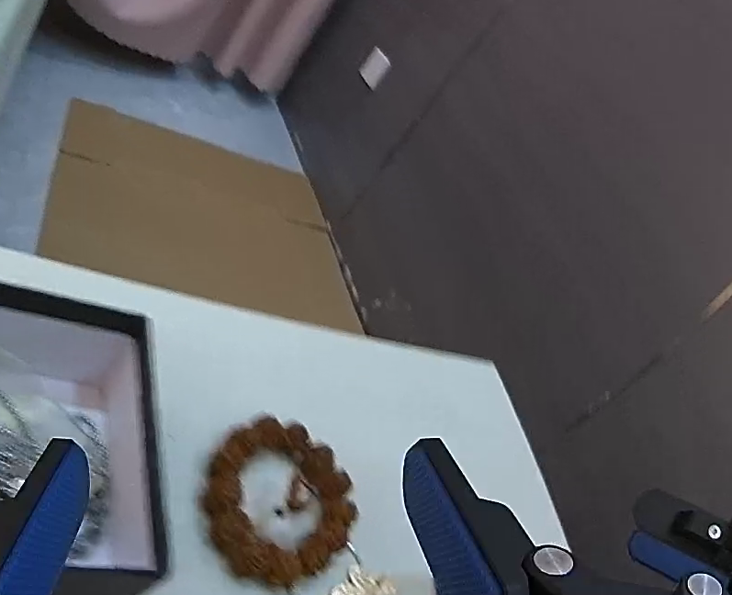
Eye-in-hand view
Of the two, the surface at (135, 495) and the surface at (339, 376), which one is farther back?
the surface at (339, 376)
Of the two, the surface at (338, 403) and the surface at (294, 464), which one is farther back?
the surface at (338, 403)
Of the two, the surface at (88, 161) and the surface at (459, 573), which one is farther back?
the surface at (88, 161)
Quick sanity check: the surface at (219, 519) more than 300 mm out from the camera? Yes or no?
no
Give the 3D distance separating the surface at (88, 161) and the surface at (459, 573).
1136 mm
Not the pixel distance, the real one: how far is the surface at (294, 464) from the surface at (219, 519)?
68 mm
